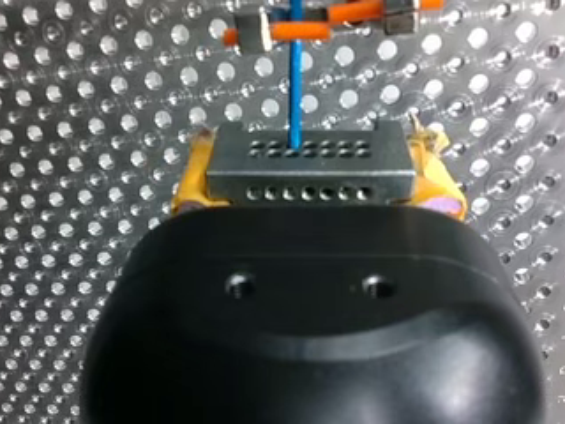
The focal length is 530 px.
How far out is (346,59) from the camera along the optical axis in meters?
0.255

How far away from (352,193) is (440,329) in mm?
52

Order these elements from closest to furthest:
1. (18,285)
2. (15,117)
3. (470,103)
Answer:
(470,103) < (15,117) < (18,285)

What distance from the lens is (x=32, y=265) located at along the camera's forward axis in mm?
347

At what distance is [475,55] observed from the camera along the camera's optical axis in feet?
0.796

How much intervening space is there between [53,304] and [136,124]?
0.481ft

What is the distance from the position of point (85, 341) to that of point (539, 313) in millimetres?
285

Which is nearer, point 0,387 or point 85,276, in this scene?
point 85,276

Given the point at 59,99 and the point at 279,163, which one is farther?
the point at 59,99

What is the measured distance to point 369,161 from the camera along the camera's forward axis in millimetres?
123

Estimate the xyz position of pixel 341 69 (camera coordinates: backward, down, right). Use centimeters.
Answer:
(-25.8, -6.9, 2.9)

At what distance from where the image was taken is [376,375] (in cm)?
7.1

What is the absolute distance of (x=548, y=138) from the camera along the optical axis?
25.0 centimetres

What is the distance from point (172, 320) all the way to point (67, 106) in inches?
10.02

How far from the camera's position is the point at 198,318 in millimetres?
77

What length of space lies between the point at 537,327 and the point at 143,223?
23.0cm

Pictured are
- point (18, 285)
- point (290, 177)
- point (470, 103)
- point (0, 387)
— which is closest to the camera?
point (290, 177)

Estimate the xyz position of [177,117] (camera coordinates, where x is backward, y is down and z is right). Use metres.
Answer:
(-0.286, -0.051, -0.056)

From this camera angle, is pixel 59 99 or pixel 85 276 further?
pixel 85 276

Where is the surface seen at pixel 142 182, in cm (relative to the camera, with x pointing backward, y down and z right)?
(-30.6, -1.7, -8.1)

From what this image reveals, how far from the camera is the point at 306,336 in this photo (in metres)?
0.074

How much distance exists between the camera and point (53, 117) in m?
0.303

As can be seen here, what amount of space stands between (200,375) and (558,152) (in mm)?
233
